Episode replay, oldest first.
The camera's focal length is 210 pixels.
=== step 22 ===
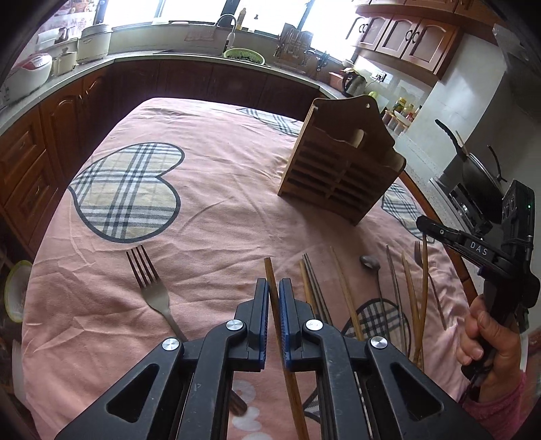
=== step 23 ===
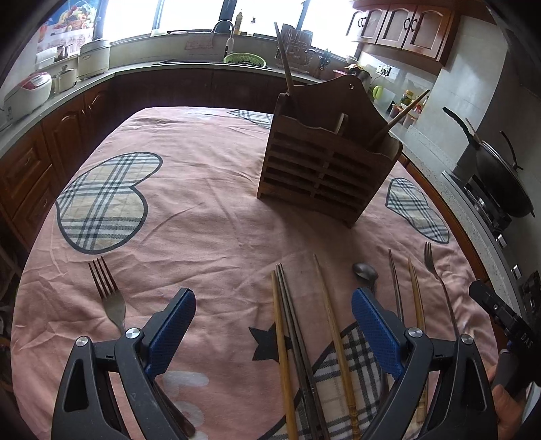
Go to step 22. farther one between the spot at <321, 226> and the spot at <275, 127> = spot at <275, 127>
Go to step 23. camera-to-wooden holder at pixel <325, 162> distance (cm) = 24.6
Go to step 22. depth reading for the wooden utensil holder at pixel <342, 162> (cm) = 27.1
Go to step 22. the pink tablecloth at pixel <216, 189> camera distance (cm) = 29.4
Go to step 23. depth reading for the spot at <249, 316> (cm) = 18.7
